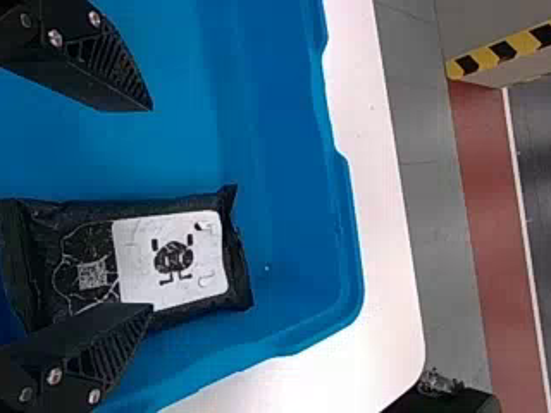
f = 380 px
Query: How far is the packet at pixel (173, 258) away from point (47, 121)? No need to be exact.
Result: They're about 4 inches apart.
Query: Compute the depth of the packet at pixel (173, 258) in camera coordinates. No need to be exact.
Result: The camera is 9 inches from the packet at pixel (173, 258).
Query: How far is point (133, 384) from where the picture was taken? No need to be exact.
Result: Point (133, 384) sits about 7 inches away.
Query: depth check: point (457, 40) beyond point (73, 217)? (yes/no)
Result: yes
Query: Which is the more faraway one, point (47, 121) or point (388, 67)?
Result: Probably point (388, 67).
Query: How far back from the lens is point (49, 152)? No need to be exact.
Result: Around 9 inches.
